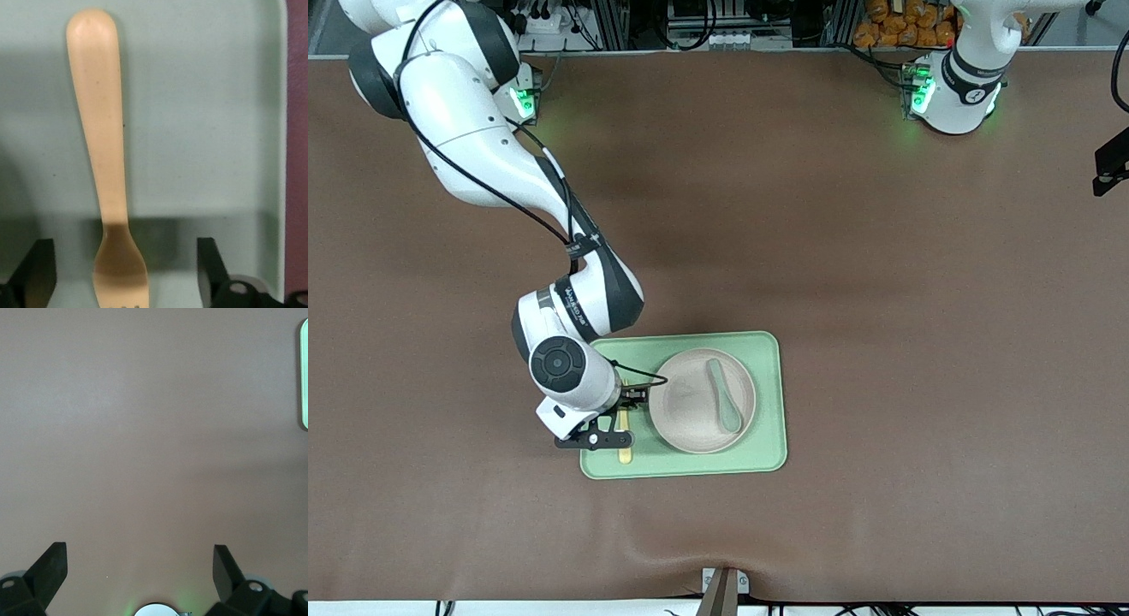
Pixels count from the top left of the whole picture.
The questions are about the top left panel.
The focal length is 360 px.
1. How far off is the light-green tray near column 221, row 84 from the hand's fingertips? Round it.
9 centimeters.
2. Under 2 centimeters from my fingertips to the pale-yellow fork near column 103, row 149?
No.
